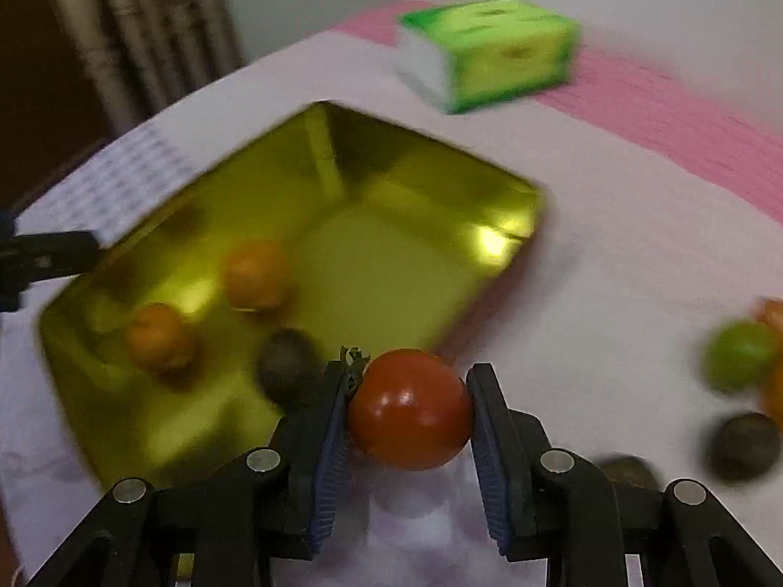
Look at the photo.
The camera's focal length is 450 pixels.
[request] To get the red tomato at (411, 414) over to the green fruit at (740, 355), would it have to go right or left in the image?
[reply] right
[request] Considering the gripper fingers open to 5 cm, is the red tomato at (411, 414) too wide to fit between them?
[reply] no
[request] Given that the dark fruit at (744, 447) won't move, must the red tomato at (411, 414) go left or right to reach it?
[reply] right
